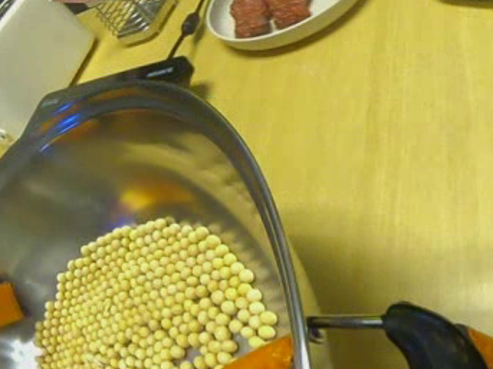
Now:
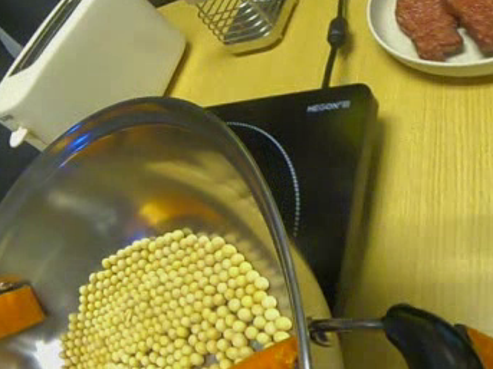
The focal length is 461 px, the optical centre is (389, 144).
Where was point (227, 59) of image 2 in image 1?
[120, 50]
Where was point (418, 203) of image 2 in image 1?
hidden
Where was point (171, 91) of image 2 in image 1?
[84, 74]
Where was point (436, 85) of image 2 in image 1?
[246, 58]
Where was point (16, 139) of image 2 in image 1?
out of view
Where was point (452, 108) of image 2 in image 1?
[251, 73]
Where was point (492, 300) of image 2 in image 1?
hidden
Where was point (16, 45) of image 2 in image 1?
out of view
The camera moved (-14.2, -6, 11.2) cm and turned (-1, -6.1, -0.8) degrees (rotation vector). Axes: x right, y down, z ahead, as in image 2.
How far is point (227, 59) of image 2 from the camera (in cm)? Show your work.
Same point in image 1: (120, 50)
Lens distortion: too large to triangulate
Depth ~ 51.2 cm
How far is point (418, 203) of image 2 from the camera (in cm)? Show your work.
Same point in image 1: hidden, so can't triangulate
Depth ~ 32.2 cm
